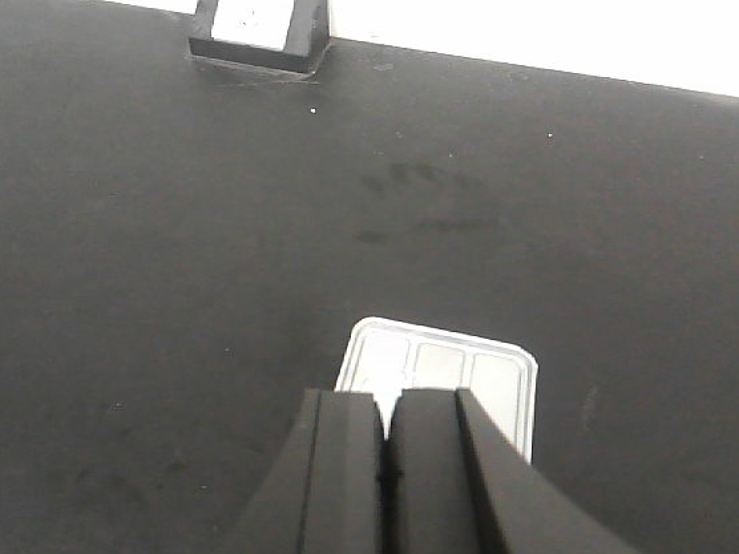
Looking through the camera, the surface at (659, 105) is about 752 mm away.
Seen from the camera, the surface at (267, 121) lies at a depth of 709 mm.
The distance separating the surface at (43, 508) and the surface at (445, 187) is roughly 429 mm.
